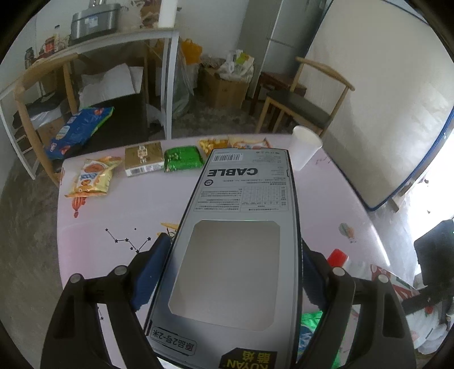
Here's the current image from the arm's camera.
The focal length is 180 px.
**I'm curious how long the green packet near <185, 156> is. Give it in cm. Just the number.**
6.7

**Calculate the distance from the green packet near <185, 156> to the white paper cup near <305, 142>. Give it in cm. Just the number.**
24.5

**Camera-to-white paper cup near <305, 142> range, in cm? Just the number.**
33.0

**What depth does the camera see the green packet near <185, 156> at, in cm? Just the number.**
31.1

